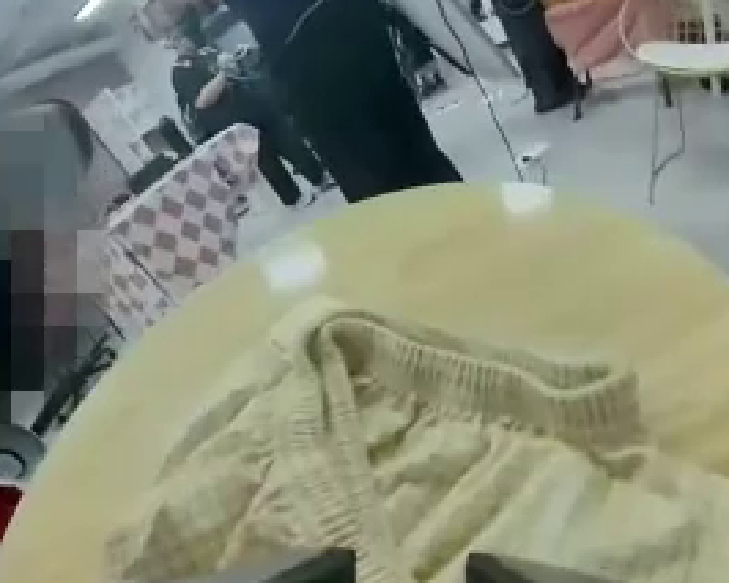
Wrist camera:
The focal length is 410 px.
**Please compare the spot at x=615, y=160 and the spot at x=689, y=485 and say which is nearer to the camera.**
The spot at x=689, y=485.

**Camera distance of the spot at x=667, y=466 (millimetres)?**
Roughly 114 mm.

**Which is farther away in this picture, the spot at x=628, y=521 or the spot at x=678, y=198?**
The spot at x=678, y=198.

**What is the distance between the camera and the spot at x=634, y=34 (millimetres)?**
Roughly 1646 mm.

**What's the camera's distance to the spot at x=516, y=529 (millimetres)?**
Roughly 125 mm.

